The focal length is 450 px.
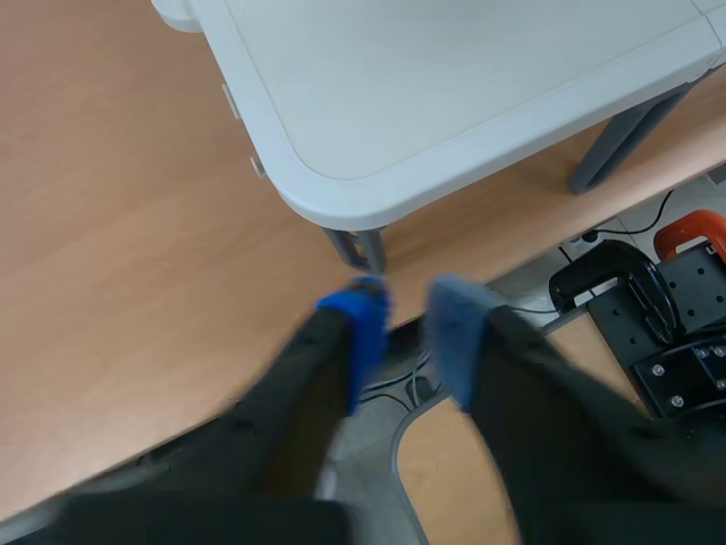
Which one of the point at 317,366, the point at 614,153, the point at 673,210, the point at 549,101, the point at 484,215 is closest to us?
the point at 317,366

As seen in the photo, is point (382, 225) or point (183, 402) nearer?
point (382, 225)

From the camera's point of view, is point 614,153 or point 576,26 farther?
point 614,153

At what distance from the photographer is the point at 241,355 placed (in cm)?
49.4

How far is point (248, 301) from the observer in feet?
1.656

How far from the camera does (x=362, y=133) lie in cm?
27.1

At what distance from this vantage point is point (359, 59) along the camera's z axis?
0.282m

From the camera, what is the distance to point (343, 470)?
110.5 centimetres

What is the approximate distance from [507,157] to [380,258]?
0.599 feet

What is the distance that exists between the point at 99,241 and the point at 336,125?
410mm

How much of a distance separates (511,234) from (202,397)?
0.382 m

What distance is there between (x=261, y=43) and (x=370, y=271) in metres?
0.247

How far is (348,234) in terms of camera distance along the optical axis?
0.385m

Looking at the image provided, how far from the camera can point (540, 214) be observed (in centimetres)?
48.1

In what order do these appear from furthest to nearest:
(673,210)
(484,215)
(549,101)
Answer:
(673,210), (484,215), (549,101)

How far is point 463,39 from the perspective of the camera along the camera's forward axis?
10.92 inches

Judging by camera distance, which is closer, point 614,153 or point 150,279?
point 614,153

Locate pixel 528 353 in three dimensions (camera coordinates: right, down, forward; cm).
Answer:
(3.9, 1.8, 10.8)

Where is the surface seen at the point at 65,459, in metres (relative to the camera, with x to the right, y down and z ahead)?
(-0.336, 0.198, 0.490)

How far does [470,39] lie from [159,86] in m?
0.462

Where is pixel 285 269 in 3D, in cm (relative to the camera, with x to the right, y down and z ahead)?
(-9.3, -1.3, 50.7)

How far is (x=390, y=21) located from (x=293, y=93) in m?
0.079

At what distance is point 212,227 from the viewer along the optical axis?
1.733ft
